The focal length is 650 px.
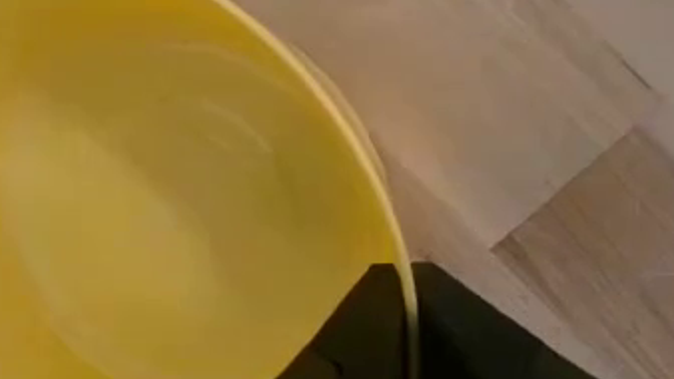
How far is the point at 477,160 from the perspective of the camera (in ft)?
0.428

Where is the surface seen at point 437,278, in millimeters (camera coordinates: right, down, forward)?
(15, 13, 98)

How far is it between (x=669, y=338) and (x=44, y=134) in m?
0.136

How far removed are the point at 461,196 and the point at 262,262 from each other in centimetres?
4.5

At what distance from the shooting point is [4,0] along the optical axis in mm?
111

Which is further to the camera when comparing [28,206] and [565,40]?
[28,206]

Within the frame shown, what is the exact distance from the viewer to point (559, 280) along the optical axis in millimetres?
132

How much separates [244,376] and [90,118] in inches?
2.56

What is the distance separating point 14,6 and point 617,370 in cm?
13.5

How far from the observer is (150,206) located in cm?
14.4

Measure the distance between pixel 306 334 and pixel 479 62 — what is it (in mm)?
68

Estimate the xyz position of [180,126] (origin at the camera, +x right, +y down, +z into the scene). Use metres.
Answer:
(-0.032, -0.013, 0.136)

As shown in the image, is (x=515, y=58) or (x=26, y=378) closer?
(x=515, y=58)

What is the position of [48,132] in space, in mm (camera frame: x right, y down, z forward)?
(-61, -12, 139)

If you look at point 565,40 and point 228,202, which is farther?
point 228,202

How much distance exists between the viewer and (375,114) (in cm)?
13.4

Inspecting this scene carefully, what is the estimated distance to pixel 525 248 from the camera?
0.133 metres

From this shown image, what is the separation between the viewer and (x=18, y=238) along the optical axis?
0.482 feet

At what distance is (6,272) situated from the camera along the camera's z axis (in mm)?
147

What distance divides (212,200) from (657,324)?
0.095 metres

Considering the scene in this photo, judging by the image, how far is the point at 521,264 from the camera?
5.27 inches
